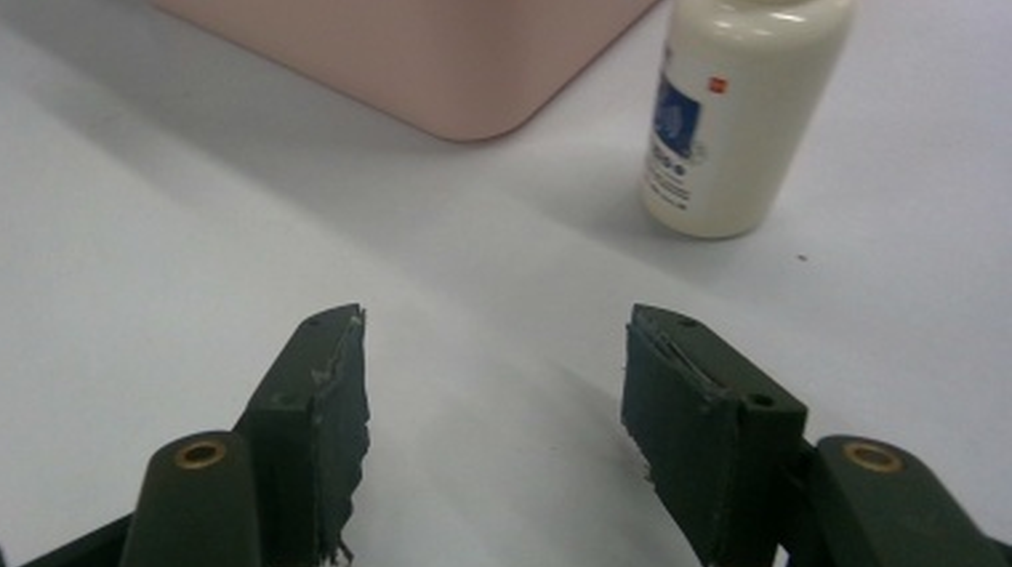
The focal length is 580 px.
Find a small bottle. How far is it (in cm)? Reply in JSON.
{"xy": [736, 110], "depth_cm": 11.0}
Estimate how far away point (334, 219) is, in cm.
16.2
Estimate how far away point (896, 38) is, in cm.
16.7
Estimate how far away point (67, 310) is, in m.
0.159
